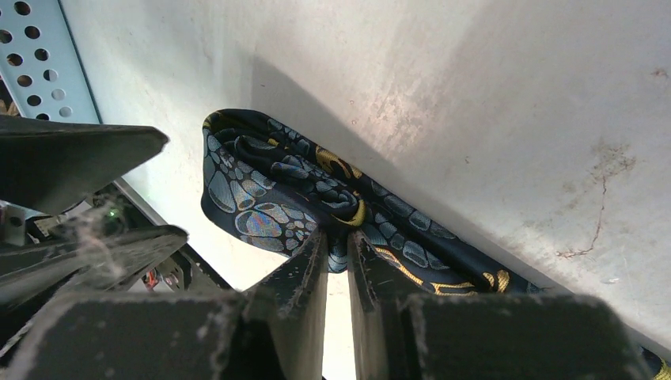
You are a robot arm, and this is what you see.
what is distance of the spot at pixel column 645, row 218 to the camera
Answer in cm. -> ~9.3 cm
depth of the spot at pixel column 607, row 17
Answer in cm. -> ~7.8 cm
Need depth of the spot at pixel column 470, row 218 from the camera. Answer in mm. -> ~126 mm
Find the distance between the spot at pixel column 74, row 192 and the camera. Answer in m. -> ~0.175 m
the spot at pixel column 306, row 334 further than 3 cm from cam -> yes
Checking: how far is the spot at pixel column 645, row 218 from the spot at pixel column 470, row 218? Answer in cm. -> ~4.9 cm
